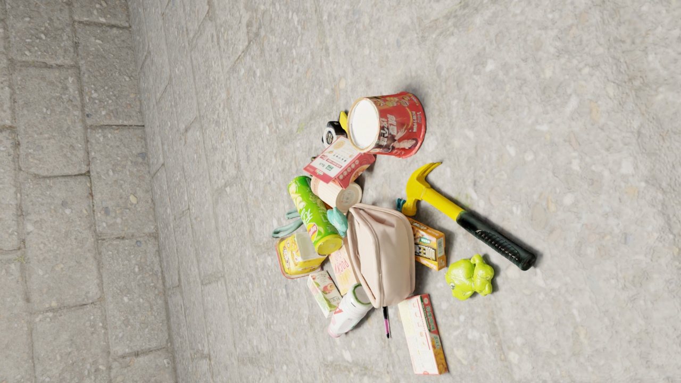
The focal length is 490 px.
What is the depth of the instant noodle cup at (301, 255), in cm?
128.0
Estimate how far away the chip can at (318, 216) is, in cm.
122.7
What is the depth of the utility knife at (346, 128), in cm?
110.7
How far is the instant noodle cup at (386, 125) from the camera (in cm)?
98.4
